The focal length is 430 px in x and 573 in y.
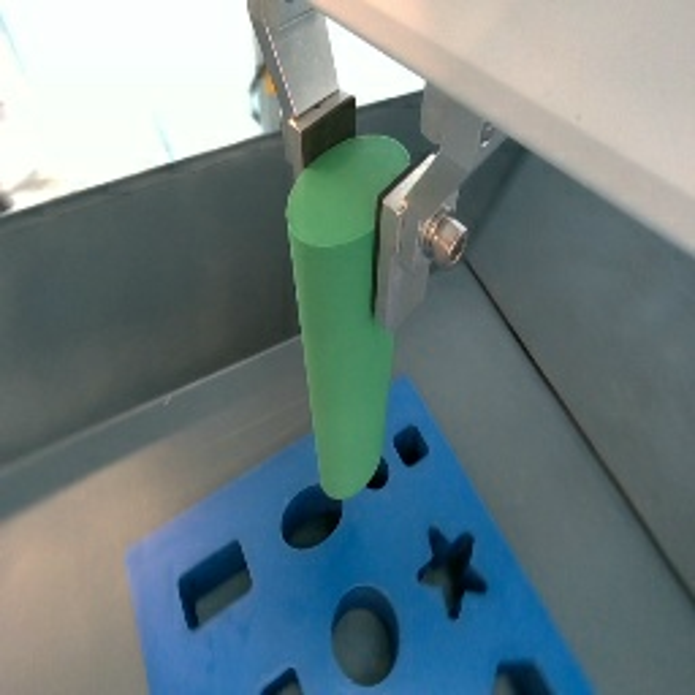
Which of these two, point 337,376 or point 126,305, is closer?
point 337,376

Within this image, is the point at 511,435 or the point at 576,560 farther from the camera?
the point at 511,435

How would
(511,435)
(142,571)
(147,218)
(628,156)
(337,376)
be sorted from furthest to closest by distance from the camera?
(511,435), (147,218), (142,571), (337,376), (628,156)

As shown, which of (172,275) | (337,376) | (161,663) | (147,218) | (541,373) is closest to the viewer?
(337,376)

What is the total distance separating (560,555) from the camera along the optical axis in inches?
13.26

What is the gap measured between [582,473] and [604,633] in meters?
0.097

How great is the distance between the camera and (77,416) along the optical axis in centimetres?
36.3

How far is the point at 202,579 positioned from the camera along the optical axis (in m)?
0.293

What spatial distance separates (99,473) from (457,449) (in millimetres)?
309

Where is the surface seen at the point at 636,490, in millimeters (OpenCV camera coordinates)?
(248, 90, 351)

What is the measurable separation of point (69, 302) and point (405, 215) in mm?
306

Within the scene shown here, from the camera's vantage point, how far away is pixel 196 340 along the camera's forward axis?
38.4cm

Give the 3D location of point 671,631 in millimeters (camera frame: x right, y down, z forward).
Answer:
(248, 159, 313)

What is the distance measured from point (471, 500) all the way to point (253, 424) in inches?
7.53

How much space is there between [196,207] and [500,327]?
12.21 inches

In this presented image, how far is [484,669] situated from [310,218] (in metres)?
0.239

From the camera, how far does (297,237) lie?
0.397 ft

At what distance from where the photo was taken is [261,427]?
1.250 feet

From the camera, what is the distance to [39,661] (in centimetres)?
29.1

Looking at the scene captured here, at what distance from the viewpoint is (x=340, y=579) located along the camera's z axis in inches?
10.85

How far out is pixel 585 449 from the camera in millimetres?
380

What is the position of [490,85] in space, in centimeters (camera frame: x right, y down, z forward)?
(2.6, -3.4, 7.2)

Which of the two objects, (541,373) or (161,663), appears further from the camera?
(541,373)
